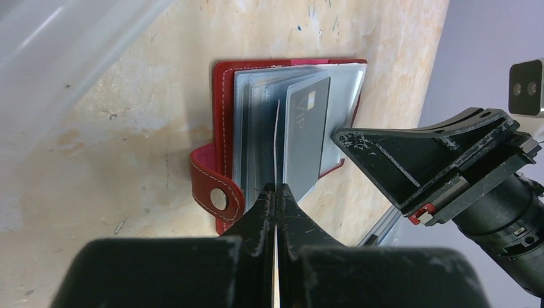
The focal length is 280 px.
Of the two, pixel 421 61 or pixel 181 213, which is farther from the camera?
pixel 421 61

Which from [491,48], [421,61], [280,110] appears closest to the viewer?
[280,110]

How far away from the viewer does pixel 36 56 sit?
84mm

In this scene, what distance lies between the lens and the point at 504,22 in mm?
449

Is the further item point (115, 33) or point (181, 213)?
point (181, 213)

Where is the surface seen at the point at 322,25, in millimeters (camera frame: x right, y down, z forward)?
(32, -90, 194)

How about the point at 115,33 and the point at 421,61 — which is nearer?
the point at 115,33

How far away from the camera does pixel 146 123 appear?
11.7cm

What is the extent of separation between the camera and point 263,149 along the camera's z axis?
0.177 meters

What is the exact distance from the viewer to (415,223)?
20.9 centimetres

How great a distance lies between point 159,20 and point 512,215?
25.6 cm

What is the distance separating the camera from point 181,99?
0.126 meters

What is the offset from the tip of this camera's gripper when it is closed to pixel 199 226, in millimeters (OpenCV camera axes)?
(-44, 22, 10)

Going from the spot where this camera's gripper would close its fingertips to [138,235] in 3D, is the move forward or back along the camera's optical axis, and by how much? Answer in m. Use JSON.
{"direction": "back", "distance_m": 0.020}

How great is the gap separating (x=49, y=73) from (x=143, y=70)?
3.1 centimetres

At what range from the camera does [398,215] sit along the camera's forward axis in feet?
1.996

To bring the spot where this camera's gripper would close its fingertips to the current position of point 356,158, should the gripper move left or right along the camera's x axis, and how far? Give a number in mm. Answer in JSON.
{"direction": "right", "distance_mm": 67}

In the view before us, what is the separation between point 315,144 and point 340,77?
59mm

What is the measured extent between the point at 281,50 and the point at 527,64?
0.635ft

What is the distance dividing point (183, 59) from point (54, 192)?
7.1cm

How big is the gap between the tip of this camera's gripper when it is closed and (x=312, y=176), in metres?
0.087

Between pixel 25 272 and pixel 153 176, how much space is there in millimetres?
54

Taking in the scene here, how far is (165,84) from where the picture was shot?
0.119 metres

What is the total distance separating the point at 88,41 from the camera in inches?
3.65

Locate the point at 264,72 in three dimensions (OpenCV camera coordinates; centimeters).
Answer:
(-0.7, -4.6, 15.6)

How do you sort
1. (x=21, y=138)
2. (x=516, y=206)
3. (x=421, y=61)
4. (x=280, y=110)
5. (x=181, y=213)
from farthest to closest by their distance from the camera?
1. (x=421, y=61)
2. (x=516, y=206)
3. (x=280, y=110)
4. (x=181, y=213)
5. (x=21, y=138)

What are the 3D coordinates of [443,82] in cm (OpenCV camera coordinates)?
(31.9, -13.7, 52.5)
